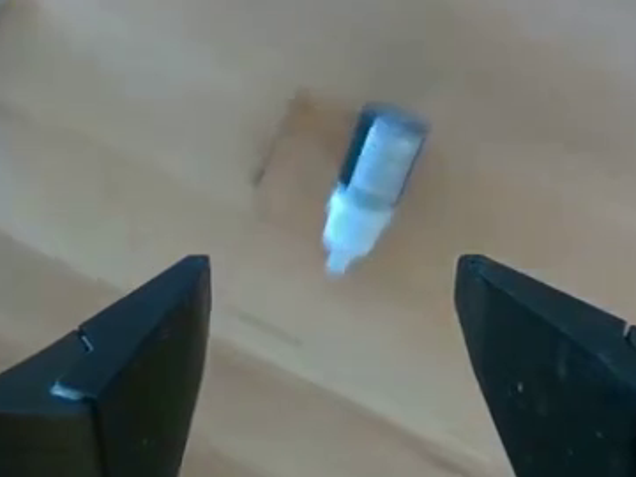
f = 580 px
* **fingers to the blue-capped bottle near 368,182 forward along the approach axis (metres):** 0.048
